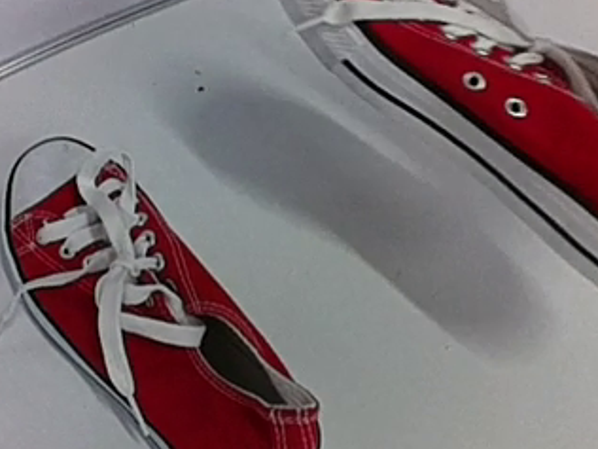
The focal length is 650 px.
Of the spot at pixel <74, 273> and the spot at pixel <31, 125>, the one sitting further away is the spot at pixel <31, 125>.
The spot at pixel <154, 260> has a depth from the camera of twenty-nine centimetres.
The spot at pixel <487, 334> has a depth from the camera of thirty-four centimetres.
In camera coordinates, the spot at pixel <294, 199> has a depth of forty centimetres.
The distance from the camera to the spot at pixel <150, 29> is fifty-two centimetres.
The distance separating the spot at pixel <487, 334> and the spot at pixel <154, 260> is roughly eighteen centimetres.
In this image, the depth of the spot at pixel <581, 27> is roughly fifty-seven centimetres.
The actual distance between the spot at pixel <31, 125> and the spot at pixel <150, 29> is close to fourteen centimetres.
